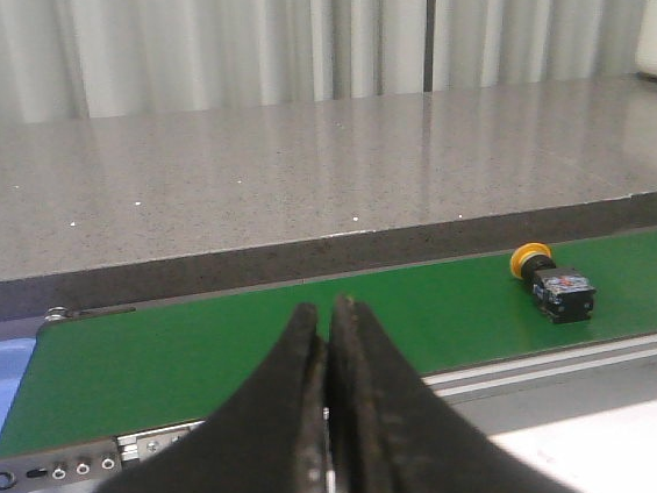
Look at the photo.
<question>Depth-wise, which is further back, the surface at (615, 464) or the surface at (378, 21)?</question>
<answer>The surface at (378, 21).</answer>
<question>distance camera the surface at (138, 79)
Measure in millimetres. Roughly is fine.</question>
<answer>1089 mm.</answer>
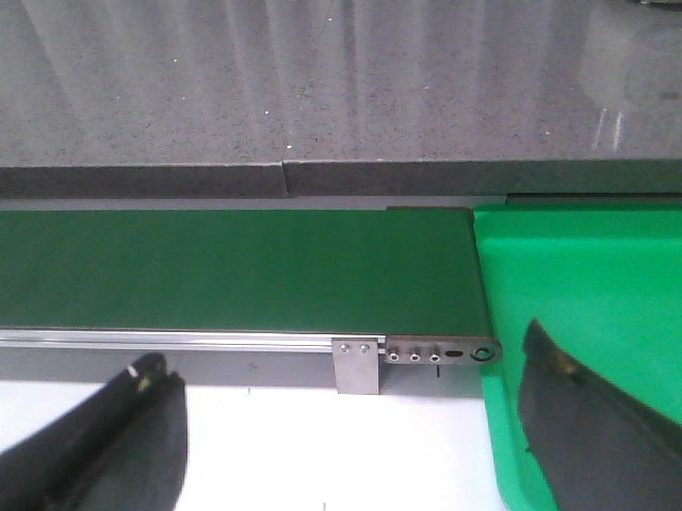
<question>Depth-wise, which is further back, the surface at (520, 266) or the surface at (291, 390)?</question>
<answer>The surface at (520, 266).</answer>
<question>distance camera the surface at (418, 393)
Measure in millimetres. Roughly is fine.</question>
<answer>417 mm.</answer>
